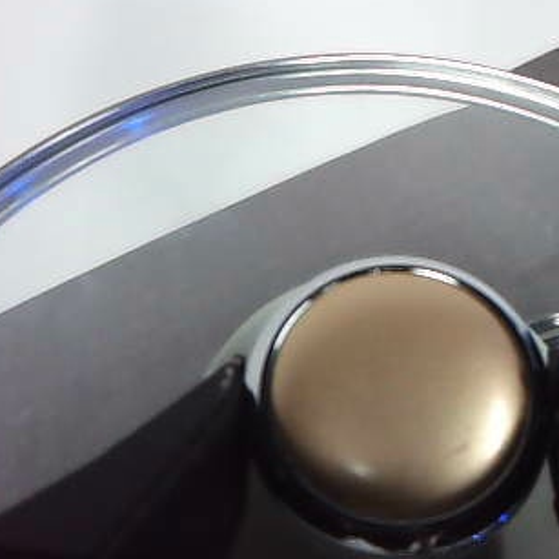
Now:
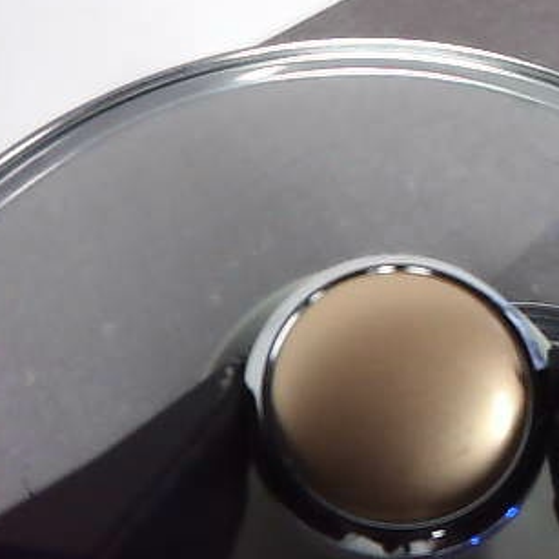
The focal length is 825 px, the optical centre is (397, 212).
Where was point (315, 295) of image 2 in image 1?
moved
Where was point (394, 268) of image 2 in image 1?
moved
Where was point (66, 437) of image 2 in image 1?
hidden
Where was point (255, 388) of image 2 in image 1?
on the gripper
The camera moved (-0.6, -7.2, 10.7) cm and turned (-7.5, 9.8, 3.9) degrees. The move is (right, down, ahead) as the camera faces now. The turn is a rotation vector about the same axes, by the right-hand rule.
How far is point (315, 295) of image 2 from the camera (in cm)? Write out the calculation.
Match in image 1: it moved, so can't triangulate
Estimated depth: about 11.4 cm
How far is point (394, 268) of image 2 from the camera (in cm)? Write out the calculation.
Match in image 1: it moved, so can't triangulate
Estimated depth: about 11.6 cm
